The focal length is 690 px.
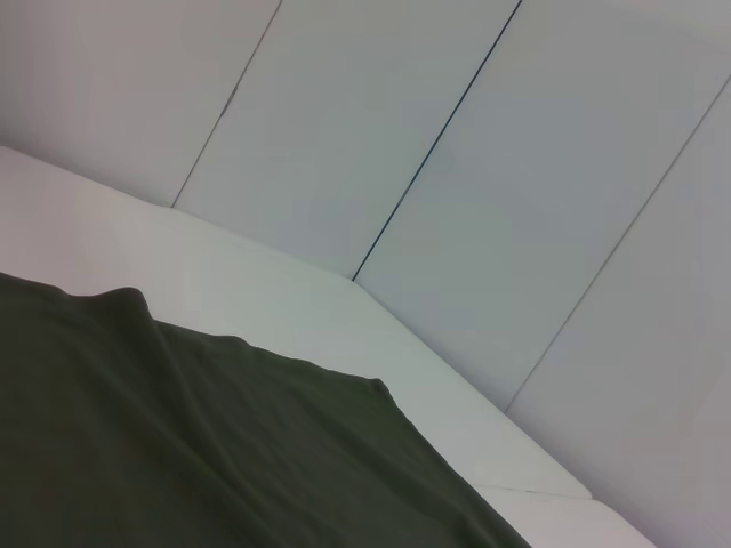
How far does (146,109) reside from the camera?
93.3cm

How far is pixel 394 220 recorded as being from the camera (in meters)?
1.261

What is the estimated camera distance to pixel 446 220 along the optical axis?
119.0cm

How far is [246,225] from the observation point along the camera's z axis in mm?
1100

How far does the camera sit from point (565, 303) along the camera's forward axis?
102.1 cm

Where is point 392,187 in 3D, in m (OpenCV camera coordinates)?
(0.061, -0.163, 1.237)

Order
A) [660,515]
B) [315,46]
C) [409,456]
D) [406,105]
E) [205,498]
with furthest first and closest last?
[406,105], [315,46], [660,515], [409,456], [205,498]

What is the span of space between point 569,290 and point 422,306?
260 mm

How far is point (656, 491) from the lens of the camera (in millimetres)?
880

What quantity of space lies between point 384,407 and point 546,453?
12.86 inches

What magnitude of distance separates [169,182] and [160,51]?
0.181m

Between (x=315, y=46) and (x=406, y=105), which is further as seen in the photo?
(x=406, y=105)

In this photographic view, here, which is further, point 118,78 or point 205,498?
point 118,78

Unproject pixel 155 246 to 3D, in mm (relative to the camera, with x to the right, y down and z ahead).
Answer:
(-235, -39, 812)

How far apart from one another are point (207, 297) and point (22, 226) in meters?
0.191

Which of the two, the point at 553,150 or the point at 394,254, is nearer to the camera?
the point at 553,150

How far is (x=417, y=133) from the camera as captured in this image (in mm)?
1205

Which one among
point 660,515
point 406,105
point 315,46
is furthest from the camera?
point 406,105

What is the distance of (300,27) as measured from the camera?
1.000 m

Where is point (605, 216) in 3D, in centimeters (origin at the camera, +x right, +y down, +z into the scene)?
(35.7, -9.1, 101.1)

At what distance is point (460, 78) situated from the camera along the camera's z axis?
3.933ft

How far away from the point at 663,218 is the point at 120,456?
31.69 inches

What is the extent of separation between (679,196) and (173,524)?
82.3cm
